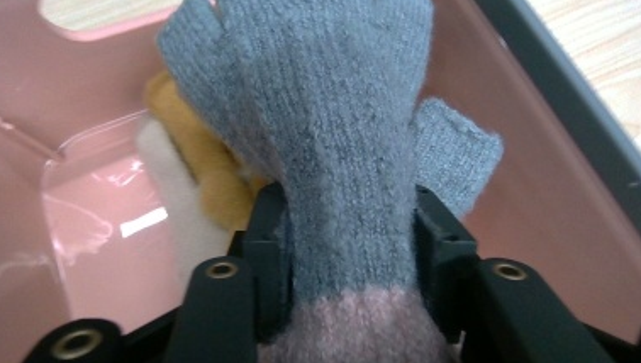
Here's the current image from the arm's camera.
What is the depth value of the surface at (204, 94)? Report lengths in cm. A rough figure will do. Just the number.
10
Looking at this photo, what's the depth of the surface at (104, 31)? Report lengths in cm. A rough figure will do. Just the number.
14
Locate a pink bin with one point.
(545, 155)
